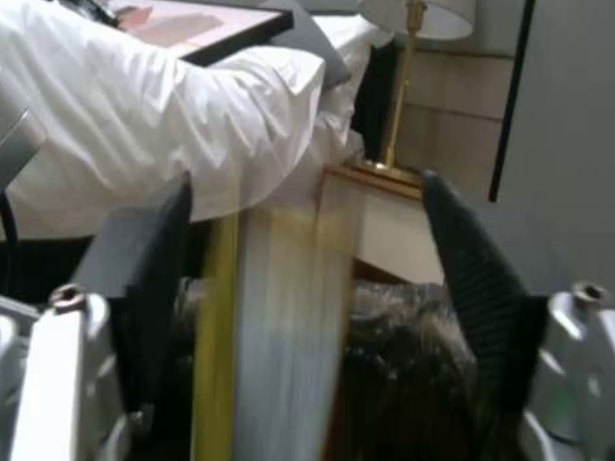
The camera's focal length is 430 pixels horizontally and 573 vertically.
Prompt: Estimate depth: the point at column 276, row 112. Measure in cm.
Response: The depth is 87.1 centimetres.

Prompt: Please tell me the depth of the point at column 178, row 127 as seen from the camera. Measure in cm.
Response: I'd say 71.0 centimetres.

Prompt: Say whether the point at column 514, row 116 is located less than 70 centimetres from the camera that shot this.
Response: no

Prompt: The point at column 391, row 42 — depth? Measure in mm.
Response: Depth: 1333 millimetres.

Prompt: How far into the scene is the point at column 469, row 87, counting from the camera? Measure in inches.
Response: It's roughly 48.7 inches from the lens.

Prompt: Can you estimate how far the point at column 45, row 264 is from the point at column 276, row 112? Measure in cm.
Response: approx 47.2 centimetres

